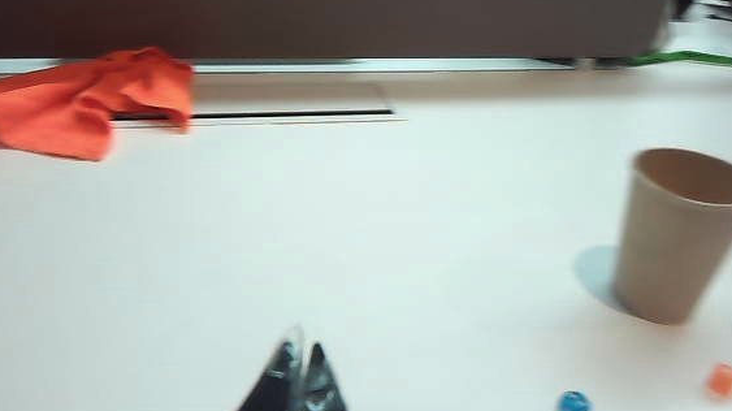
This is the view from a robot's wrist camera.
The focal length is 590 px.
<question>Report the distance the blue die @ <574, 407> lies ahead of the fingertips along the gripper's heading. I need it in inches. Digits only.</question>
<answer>5</answer>
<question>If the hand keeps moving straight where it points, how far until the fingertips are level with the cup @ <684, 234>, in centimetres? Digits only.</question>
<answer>20</answer>
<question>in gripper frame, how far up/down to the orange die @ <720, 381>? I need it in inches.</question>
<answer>8 down</answer>
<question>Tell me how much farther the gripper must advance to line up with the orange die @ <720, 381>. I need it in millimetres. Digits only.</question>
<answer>150</answer>
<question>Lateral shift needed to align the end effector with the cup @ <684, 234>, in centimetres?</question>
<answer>19 right</answer>
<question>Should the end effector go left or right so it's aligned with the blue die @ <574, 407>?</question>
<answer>right</answer>
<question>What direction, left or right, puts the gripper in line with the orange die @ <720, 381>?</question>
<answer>right</answer>
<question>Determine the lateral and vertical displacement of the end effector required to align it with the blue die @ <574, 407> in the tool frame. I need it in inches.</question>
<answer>5 right; 7 down</answer>
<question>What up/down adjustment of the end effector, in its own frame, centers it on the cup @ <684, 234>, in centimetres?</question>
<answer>13 down</answer>
